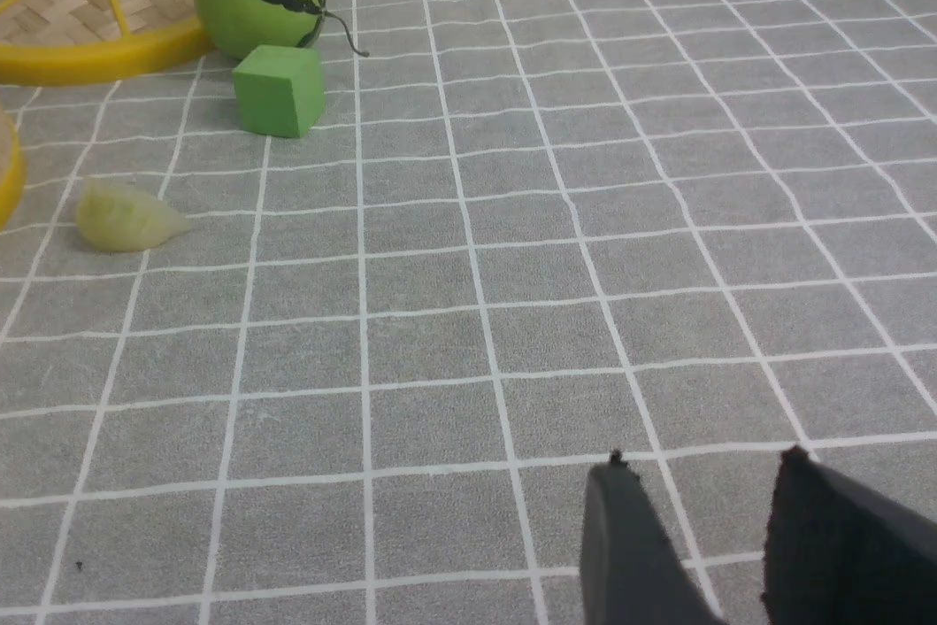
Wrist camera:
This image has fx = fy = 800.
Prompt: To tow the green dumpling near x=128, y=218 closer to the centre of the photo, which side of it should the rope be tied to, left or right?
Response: right

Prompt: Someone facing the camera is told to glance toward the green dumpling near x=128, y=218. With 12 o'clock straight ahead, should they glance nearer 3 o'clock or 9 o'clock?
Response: 3 o'clock

